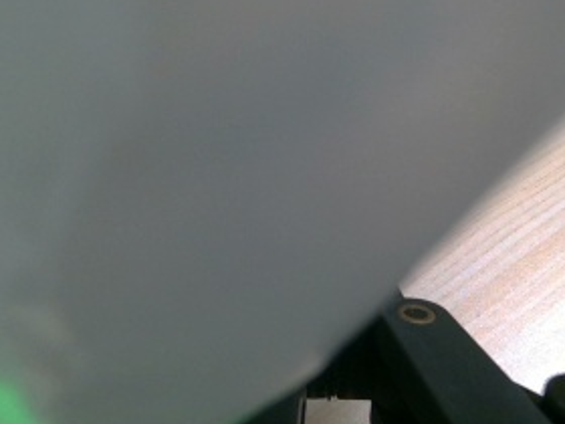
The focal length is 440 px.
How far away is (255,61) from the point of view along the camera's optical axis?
144 millimetres

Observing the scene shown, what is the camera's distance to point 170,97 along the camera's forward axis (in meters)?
0.137

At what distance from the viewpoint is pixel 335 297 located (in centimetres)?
9.6

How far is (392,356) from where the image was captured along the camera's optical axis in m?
0.062

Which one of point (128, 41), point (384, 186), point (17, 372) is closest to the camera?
point (17, 372)

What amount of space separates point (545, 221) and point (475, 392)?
0.105m

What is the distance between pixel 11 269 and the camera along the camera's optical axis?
10.6cm

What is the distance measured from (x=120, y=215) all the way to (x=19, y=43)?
0.247 feet

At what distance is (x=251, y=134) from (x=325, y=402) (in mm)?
76

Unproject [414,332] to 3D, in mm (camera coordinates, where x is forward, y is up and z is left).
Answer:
(63, -17, -19)

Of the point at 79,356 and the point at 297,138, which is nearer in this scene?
the point at 79,356

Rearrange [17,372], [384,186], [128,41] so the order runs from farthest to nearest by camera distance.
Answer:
[128,41] > [384,186] > [17,372]

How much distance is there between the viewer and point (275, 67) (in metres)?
0.144

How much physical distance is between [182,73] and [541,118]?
116mm

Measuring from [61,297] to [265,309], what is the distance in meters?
0.048

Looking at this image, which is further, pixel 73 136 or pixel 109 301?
pixel 73 136

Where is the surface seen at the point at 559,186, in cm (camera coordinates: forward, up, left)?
(13.7, 0.8, -8.7)

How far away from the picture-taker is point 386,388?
0.217ft

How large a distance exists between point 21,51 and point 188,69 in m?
0.053

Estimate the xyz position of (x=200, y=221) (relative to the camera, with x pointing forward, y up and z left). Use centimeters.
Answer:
(11.1, -0.2, 2.1)

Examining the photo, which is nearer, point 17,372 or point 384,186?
point 17,372

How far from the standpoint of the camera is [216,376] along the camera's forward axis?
87mm

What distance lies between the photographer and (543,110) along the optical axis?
0.144m
